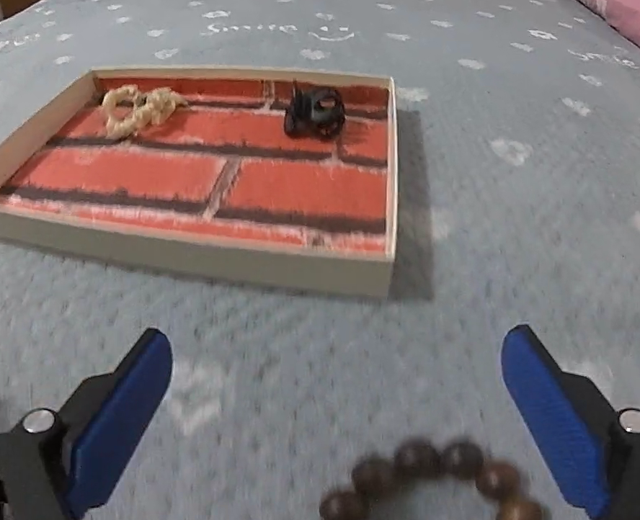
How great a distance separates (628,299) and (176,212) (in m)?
0.309

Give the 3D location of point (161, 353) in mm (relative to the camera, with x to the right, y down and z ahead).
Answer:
(-40, 24, 105)

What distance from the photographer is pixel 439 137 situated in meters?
0.374

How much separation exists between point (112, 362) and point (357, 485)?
13.8cm

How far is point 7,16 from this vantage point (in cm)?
147.3

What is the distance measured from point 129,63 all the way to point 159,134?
232mm

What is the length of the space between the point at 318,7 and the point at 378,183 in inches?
22.06

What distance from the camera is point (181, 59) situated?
51.1 cm

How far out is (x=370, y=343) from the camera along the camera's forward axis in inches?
8.98

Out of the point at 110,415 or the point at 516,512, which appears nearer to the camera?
the point at 110,415

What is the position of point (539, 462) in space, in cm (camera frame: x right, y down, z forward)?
(9.9, 9.7, 17.3)

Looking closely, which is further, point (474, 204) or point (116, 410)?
point (474, 204)

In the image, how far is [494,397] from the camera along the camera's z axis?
201mm

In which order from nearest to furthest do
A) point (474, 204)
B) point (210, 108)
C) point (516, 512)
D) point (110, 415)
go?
point (110, 415)
point (516, 512)
point (474, 204)
point (210, 108)

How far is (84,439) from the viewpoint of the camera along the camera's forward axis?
69 mm

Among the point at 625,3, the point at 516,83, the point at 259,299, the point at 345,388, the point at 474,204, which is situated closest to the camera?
the point at 345,388

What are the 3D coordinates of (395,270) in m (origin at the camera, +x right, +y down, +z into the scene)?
(0.045, 0.007, 0.264)

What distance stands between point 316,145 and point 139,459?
0.891ft

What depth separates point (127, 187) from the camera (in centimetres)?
31.4

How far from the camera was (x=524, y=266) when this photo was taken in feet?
0.856

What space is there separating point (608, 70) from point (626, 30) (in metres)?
0.380

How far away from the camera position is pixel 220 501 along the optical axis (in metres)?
0.168

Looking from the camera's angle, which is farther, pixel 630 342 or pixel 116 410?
pixel 630 342
